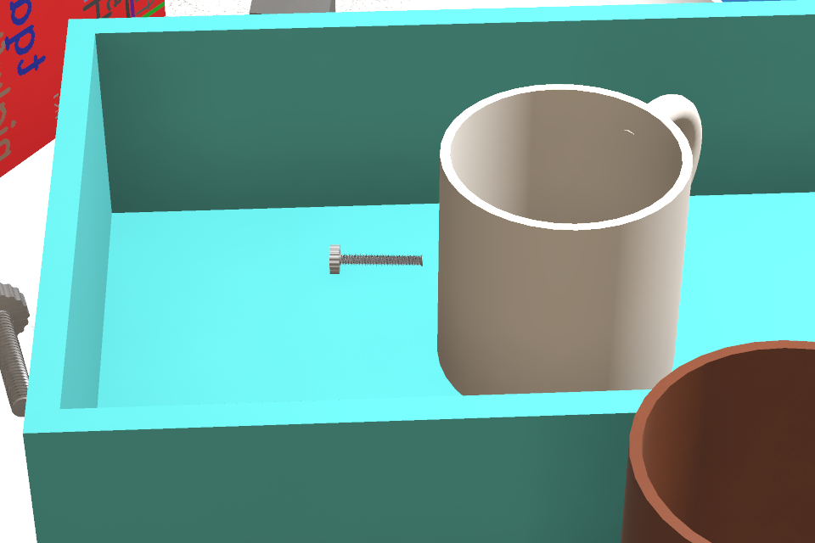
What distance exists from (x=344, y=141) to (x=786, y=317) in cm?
15.7

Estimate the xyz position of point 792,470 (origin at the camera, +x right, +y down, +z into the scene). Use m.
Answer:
(0.099, 0.051, 0.607)

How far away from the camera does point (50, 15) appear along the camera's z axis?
2.666ft

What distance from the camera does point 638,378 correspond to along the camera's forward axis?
71.5 centimetres

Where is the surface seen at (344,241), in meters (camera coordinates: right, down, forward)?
(-0.021, -0.010, 0.790)

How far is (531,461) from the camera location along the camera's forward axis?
0.623 meters

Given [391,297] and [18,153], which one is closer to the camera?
[391,297]

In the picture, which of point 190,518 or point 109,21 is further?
point 109,21

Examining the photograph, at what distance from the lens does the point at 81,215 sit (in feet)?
2.264

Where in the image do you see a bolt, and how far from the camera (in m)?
(368,260), 0.773 m

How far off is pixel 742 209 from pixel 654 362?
108 mm

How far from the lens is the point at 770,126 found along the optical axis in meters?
0.794

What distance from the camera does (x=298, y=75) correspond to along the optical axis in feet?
2.531

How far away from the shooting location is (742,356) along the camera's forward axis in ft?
1.909

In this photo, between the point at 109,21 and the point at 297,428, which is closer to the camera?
the point at 297,428

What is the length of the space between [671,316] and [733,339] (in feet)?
0.138

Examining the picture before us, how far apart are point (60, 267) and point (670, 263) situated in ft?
0.586

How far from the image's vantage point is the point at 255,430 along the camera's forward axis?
0.611 meters
